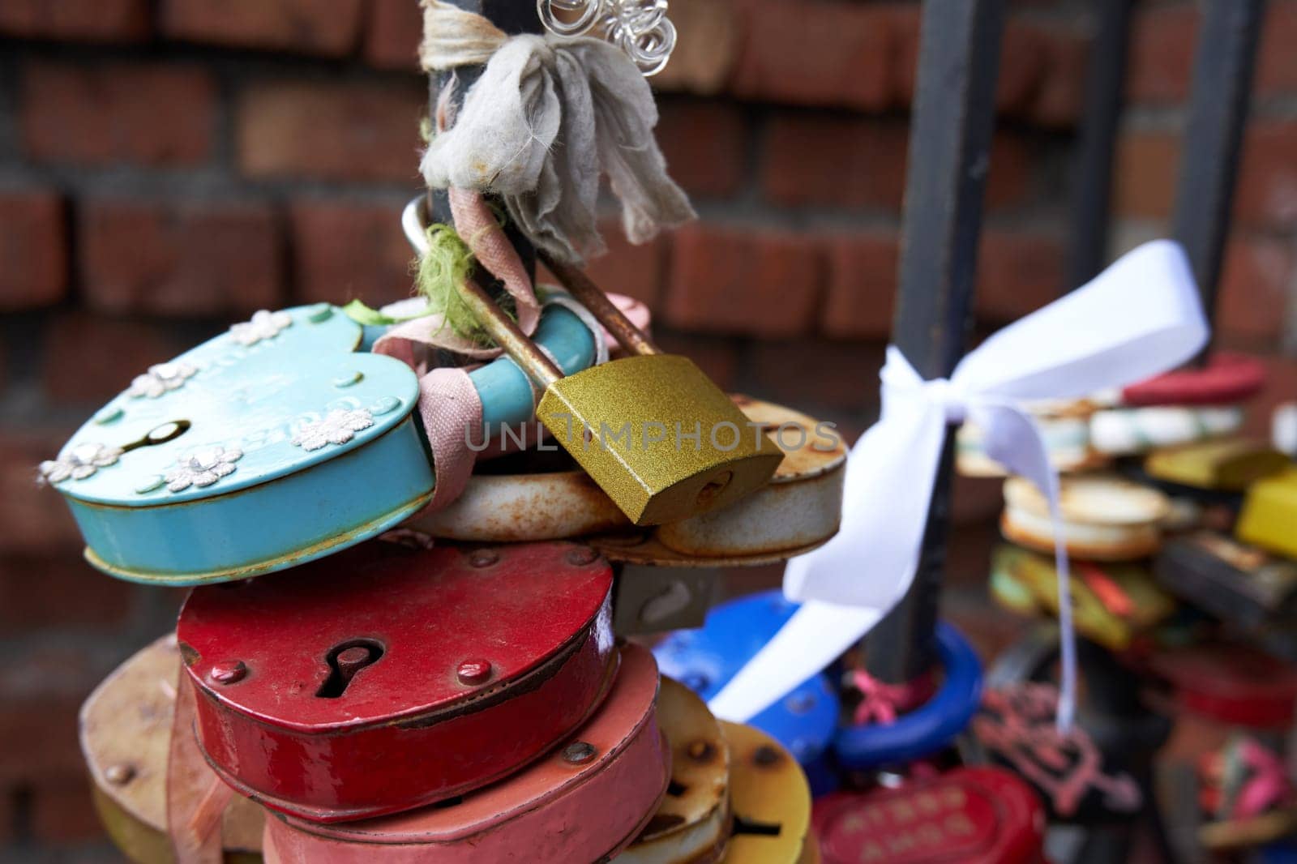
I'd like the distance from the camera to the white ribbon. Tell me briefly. Roughly 39.5 cm from the viewpoint.
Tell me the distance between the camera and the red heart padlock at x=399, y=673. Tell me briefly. Roughly 26.2 cm.
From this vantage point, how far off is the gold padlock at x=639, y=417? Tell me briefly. Somewhere near 27.9 cm.
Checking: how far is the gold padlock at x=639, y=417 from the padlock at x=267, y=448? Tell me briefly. I'd say 7.0 cm.
